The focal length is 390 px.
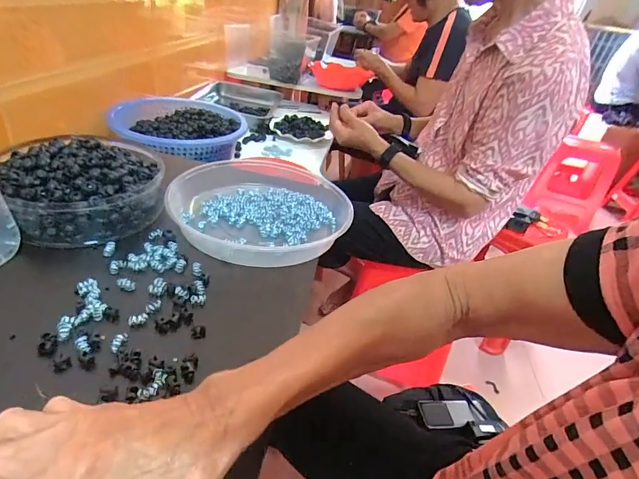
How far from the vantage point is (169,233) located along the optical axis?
448 millimetres

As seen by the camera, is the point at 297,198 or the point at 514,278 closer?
the point at 514,278

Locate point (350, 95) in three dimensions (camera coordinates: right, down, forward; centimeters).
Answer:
(10.6, -50.7, 138.8)

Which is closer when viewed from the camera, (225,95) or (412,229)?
(412,229)

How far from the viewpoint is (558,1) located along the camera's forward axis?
2.244ft

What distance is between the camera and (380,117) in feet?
3.264

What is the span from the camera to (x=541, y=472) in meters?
0.249

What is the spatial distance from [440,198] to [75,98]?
726 millimetres

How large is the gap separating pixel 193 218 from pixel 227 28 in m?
1.152

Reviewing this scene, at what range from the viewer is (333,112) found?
912mm

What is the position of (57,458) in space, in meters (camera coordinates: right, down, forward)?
(-0.126, 0.105, 0.177)

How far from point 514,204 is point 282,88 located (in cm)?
84.3

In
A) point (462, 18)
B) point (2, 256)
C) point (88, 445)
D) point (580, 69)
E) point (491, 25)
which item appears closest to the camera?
point (88, 445)

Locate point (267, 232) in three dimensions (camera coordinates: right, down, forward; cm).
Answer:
(-6.7, -0.9, 48.9)

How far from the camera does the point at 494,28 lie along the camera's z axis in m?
0.771

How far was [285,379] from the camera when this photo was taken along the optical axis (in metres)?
0.247

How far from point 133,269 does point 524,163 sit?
71.3 centimetres

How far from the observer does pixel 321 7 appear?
2.205 m

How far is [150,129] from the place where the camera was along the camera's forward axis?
0.794m

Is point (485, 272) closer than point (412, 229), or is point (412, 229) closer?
point (485, 272)

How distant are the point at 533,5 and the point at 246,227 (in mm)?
682

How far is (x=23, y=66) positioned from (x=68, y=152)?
0.227m

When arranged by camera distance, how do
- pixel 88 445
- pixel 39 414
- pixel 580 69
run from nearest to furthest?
1. pixel 88 445
2. pixel 39 414
3. pixel 580 69
